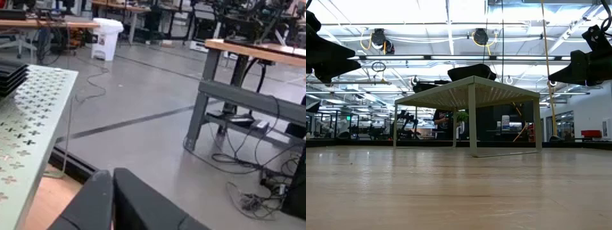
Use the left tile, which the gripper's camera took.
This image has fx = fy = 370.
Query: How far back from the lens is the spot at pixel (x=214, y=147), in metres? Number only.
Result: 3.12
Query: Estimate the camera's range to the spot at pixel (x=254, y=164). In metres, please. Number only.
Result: 2.94
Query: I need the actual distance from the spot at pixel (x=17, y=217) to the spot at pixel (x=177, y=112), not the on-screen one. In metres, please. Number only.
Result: 3.56
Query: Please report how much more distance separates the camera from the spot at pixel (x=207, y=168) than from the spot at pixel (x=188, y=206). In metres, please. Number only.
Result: 0.55
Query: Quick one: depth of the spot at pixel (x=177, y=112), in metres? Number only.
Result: 3.69
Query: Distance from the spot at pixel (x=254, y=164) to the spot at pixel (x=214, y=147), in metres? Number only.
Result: 0.33
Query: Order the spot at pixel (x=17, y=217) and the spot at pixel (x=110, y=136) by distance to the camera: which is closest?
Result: spot at pixel (x=17, y=217)
